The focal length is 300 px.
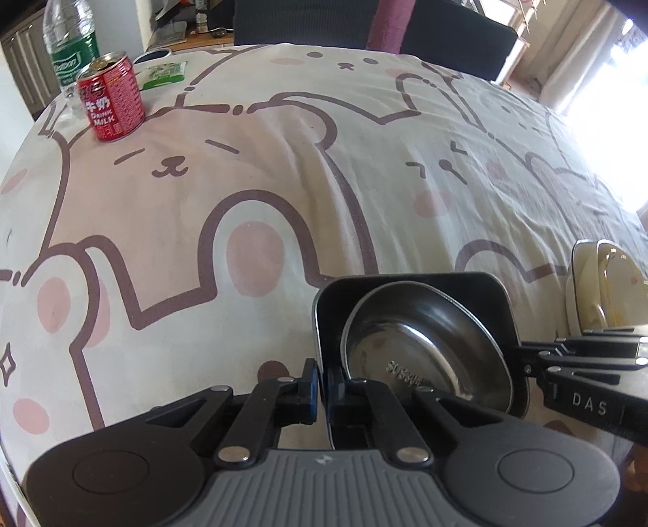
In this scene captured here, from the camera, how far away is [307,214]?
0.236m

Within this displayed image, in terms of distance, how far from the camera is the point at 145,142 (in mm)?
244

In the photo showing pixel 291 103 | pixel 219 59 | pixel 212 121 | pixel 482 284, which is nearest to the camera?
pixel 482 284

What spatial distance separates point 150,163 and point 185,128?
0.056 metres

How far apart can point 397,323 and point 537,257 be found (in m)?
0.219

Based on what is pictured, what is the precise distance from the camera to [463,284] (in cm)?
17.3

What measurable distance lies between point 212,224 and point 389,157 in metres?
0.183

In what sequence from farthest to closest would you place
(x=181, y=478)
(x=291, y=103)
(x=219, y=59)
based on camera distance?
(x=219, y=59)
(x=291, y=103)
(x=181, y=478)

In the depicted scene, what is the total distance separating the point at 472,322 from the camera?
166mm

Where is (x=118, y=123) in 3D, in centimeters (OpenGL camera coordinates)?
(-21.6, 18.3, -22.6)

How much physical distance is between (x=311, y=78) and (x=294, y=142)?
14.5cm

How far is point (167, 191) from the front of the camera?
0.226m

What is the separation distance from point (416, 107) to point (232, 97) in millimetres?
232

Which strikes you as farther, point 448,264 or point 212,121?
point 212,121

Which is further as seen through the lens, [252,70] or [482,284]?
[252,70]

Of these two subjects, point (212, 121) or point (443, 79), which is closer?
point (212, 121)

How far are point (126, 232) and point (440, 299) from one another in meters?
0.238

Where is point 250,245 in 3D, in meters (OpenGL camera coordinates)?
(-0.053, 0.038, -0.219)

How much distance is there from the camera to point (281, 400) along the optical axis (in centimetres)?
9.7

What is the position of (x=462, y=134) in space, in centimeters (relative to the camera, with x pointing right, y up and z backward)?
(18.1, 21.0, -32.2)

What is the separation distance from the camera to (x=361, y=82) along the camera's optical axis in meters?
0.333

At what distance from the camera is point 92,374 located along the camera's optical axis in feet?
0.539

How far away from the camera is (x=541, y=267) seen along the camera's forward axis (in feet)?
0.855
